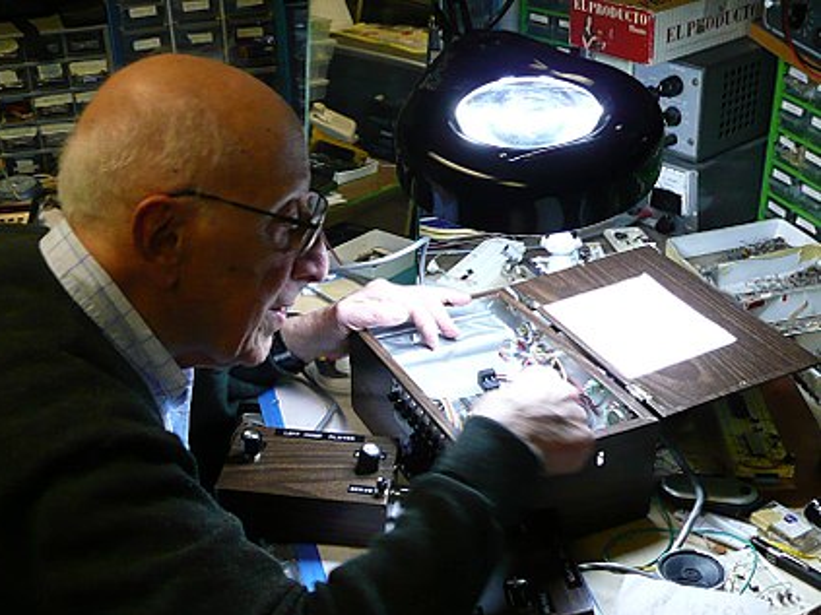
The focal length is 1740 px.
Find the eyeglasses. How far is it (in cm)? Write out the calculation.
Location: (297, 226)
Opposite edges: (165, 193), (321, 226)
Size in pixels = √((321 - 165)² + (226 - 193)²) = 159 px
True size ≈ 14.4 cm
Distance from the camera = focal length · true size / size in pixels = 1740 · 14.4 / 159 = 157.6 cm
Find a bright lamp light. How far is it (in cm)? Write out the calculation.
Location: (526, 136)
Opposite edges: (396, 127), (660, 148)
Size in pixels = √((660 - 396)² + (148 - 127)²) = 265 px
True size ≈ 24.9 cm
Distance from the camera = focal length · true size / size in pixels = 1740 · 24.9 / 265 = 163.5 cm
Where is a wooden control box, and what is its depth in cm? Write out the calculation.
Location: (307, 484)
Opposite edges: (222, 478), (391, 489)
Size in pixels = √((391 - 222)² + (489 - 478)²) = 169 px
True size ≈ 17.6 cm
Distance from the camera = focal length · true size / size in pixels = 1740 · 17.6 / 169 = 181.2 cm
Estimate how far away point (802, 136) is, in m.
2.158
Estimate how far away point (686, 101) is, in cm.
221.4
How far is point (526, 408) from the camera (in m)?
1.670
